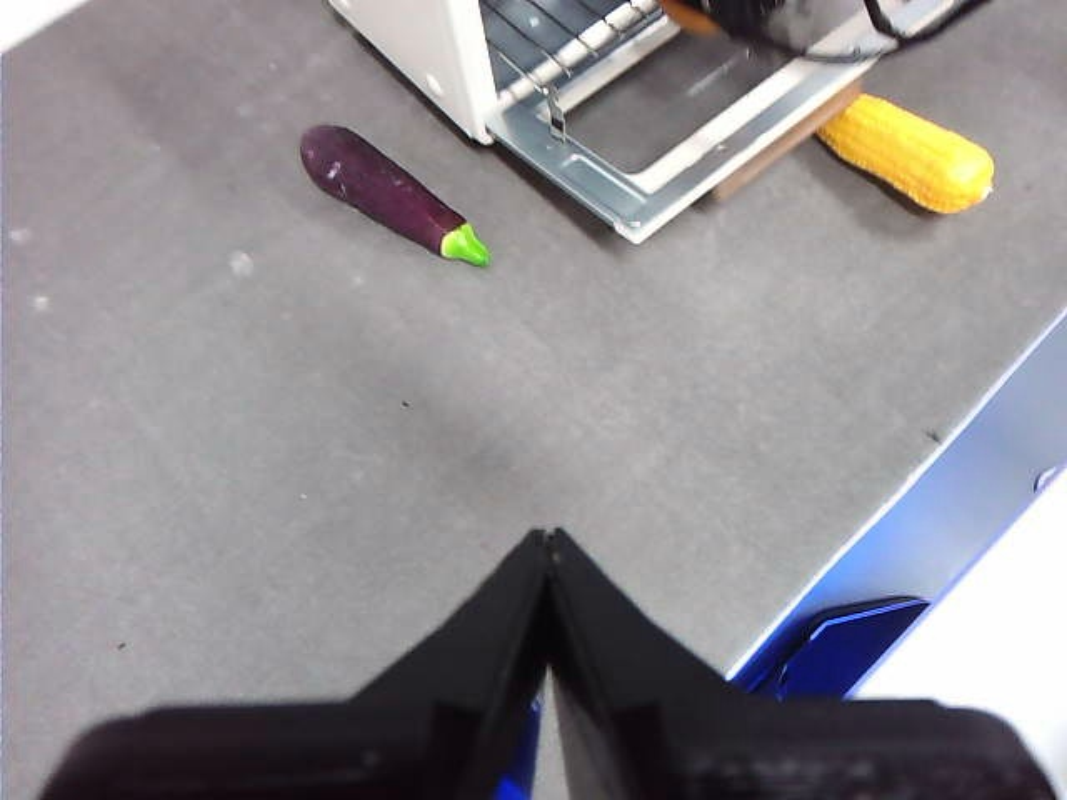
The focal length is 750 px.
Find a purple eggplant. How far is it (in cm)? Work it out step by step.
Position in the image: (345, 165)
Opposite edges: (303, 134), (478, 265)
Span in pixels = √((478 − 303)² + (265 − 134)²) = 219 px
Real span ≈ 16.3 cm
Distance from the camera = focal length × real span ÷ span in pixels = 750 × 16.3 ÷ 219 = 55.8 cm
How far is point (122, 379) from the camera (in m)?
0.525
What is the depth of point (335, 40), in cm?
63.5
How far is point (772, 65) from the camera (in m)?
0.578
